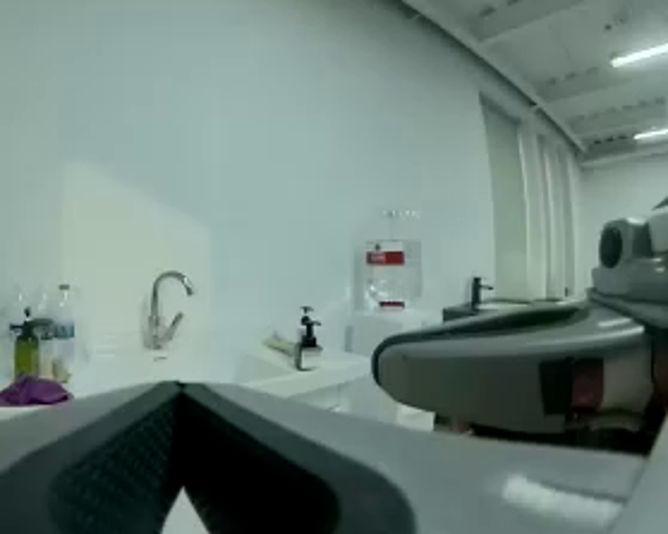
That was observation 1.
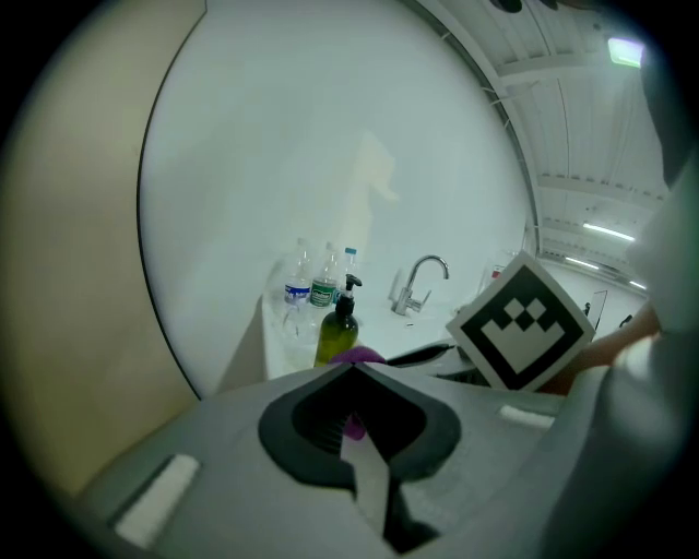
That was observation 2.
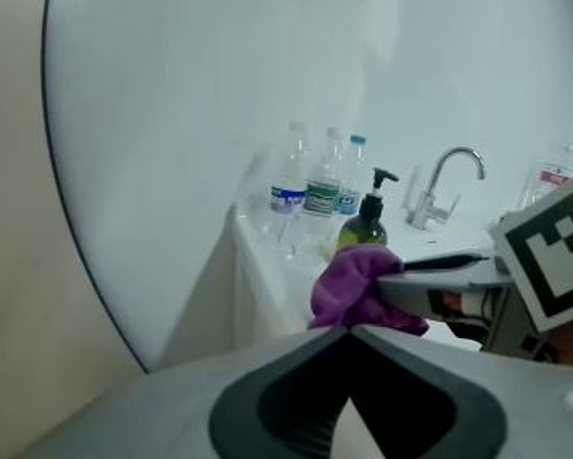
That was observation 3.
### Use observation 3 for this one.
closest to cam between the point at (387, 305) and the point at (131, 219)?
The point at (387, 305).

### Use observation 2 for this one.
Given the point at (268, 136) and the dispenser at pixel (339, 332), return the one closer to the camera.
The dispenser at pixel (339, 332).

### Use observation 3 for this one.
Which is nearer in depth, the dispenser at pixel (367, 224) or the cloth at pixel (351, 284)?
The cloth.

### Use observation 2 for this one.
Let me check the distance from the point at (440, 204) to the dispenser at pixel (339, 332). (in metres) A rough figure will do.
0.8 metres.

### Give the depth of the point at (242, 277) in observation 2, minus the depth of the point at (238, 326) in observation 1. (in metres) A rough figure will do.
-1.0 metres.

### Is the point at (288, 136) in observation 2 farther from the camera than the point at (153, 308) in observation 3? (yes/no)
No.

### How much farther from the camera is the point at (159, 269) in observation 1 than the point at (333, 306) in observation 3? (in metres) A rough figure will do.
0.9 metres.

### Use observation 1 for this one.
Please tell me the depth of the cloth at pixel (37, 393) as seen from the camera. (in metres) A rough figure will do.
0.5 metres.

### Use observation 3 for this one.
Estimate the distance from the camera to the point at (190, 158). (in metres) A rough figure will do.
0.4 metres.

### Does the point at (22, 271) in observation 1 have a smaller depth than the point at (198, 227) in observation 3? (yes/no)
No.

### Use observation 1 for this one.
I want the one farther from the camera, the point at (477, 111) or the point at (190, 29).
The point at (477, 111).

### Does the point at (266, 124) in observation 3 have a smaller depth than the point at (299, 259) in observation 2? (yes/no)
No.

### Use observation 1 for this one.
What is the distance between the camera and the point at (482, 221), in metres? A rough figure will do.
3.0 metres.

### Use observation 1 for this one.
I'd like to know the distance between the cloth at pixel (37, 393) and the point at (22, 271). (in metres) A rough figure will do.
0.5 metres.

